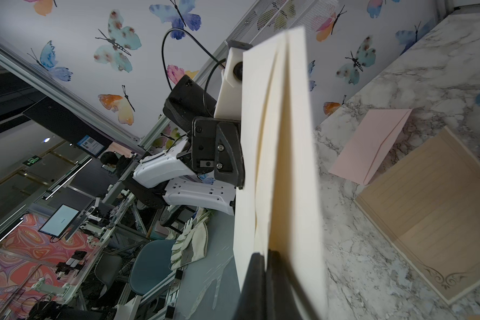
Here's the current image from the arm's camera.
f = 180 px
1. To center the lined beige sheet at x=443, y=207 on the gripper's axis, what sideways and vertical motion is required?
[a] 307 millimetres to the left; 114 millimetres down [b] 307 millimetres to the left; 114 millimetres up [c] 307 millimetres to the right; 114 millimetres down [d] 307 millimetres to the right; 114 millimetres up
[c] 307 millimetres to the right; 114 millimetres down
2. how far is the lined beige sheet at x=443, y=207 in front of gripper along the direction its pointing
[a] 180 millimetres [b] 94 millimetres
[a] 180 millimetres
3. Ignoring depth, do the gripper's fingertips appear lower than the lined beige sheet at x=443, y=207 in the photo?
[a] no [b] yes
[b] yes
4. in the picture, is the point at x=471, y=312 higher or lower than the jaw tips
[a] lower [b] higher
[a] lower
